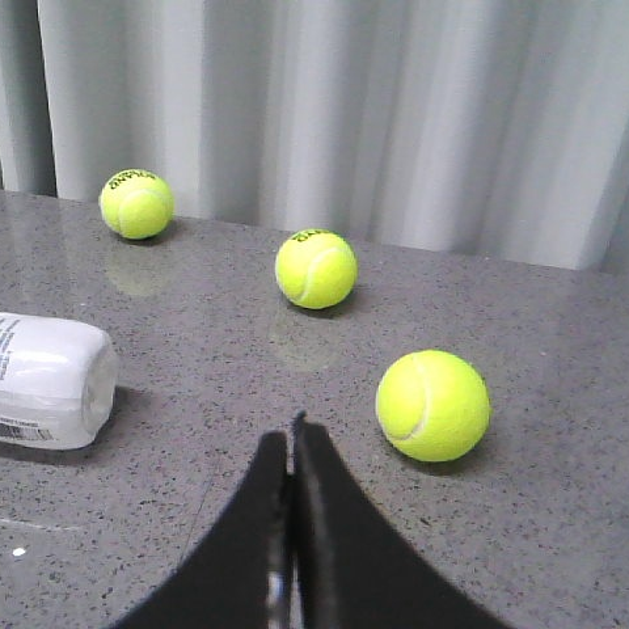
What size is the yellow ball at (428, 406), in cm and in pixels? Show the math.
Physical size: about 6.6 cm
Edges: (376, 406), (489, 406)
Apparent size = 489 - 376 = 113 px
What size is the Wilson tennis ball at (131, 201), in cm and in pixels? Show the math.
Physical size: about 6.7 cm
Edges: (105, 183), (166, 224)
Apparent size = sqrt((166 - 105)^2 + (224 - 183)^2) = 73 px
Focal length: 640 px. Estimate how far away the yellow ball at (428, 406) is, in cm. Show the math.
Depth = focal length * physical size / apparent size = 640 * 6.6 / 113 = 37.4 cm
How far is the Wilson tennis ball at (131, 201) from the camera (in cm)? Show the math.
Depth = focal length * physical size / apparent size = 640 * 6.7 / 73 = 58.7 cm
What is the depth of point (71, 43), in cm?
63.7
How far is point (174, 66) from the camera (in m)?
0.627
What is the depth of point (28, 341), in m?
0.359
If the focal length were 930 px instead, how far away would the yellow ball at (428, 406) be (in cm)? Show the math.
Depth = focal length * physical size / apparent size = 930 * 6.6 / 113 = 54.3 cm
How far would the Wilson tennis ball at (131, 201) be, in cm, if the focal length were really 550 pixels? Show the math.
Depth = focal length * physical size / apparent size = 550 * 6.7 / 73 = 50.5 cm
